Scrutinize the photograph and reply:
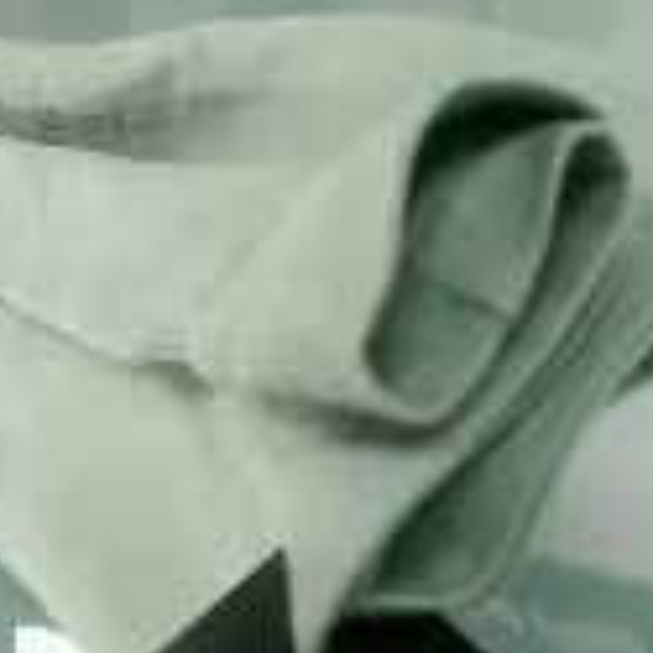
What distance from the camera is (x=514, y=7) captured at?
0.954 feet

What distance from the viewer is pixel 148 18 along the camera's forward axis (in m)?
0.36

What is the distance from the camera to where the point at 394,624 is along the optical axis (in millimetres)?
156

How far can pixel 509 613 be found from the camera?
0.32 metres

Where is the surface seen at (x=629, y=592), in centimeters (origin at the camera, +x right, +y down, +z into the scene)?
(7.6, 6.7, 30.1)

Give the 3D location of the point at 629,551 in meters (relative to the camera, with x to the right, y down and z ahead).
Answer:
(0.075, 0.056, 0.299)

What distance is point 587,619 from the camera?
309 millimetres

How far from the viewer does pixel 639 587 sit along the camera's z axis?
29.9 centimetres

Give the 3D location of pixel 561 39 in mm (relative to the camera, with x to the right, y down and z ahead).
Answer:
(55, -68, 285)

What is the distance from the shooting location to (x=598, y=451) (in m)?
0.30

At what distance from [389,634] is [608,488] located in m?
0.16

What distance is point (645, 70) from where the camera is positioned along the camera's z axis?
274 mm

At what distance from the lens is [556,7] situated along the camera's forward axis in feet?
0.93
